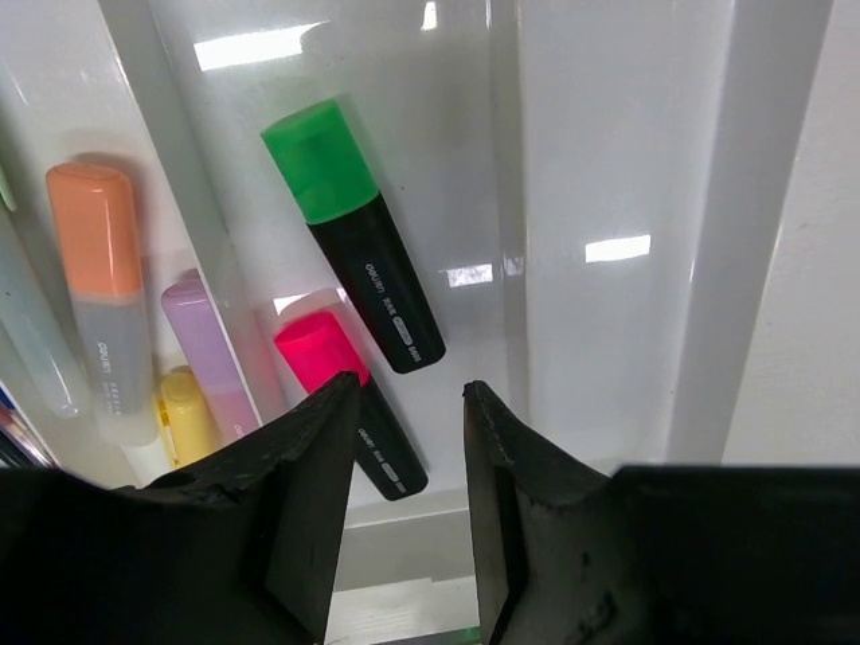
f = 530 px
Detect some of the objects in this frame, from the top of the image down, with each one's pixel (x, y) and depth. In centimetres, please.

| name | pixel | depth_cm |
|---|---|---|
| green and black highlighter | [321, 164] | 16.3 |
| white plastic tray | [585, 199] | 19.8 |
| orange and gray highlighter | [93, 206] | 16.4 |
| purple highlighter | [187, 307] | 18.4 |
| translucent pale pen | [26, 313] | 17.2 |
| pink and black highlighter | [315, 346] | 20.0 |
| yellow highlighter | [188, 432] | 21.1 |

